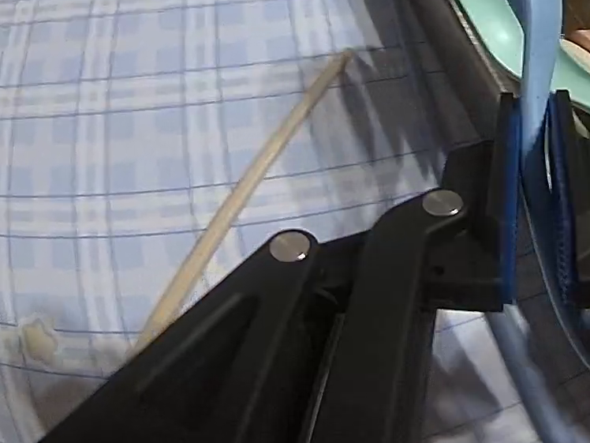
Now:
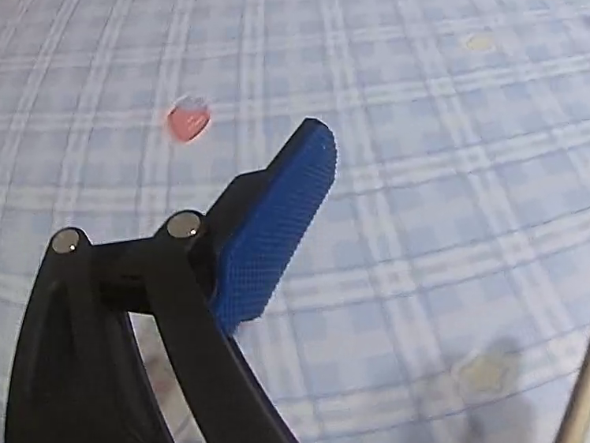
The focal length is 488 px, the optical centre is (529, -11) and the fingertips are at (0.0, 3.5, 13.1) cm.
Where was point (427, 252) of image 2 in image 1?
[20, 196]
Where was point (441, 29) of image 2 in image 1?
out of view
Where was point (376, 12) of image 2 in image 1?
out of view
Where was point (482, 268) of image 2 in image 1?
[60, 229]
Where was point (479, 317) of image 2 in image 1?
[42, 282]
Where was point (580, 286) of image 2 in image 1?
[138, 283]
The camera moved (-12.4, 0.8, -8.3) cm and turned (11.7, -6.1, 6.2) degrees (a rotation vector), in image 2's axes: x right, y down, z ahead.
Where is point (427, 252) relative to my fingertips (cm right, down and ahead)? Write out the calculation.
Same point in image 1: (20, 196)
Lens distortion: too large to triangulate
Depth ≈ 17.0 cm
Right of the camera ≈ -4.0 cm
Down from the camera ≈ 10.4 cm
Offset = (right, down, depth) − fingertips = (-4.0, 10.4, 17.0) − (0.0, 3.5, 13.1) = (-4.0, 6.9, 3.9) cm
Between the fingers? no
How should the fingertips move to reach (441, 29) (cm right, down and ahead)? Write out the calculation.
Same point in image 1: out of view, so can't triangulate
Depth ≈ 29.4 cm
Right of the camera = (x − centre x) × depth / focal length = (441 − 529) × 29.4 / 488 = -5.3 cm
Down from the camera = (y − centre y) × depth / focal length = (29 − (-11)) × 29.4 / 488 = 2.4 cm
Offset = (right, down, depth) − fingertips = (-5.3, 2.4, 29.4) − (0.0, 3.5, 13.1) = (-5.3, -1.1, 16.3) cm
Between the fingers? no
